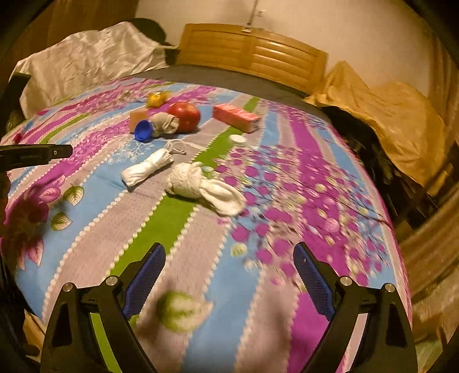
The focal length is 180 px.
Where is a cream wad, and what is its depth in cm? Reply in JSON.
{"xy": [198, 183], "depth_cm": 20.9}
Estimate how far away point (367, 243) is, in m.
0.215
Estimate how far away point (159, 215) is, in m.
0.196
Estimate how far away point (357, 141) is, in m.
1.019
